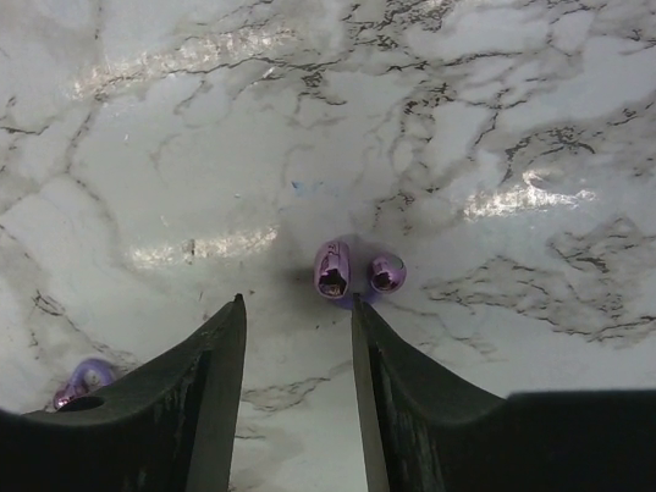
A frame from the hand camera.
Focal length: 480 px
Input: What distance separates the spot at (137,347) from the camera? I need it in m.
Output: 0.188 metres from the camera.
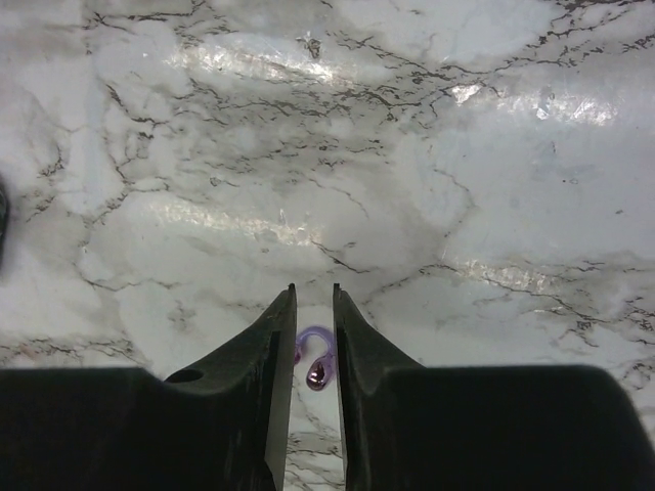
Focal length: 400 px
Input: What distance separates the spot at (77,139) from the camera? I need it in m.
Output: 0.184 metres from the camera.
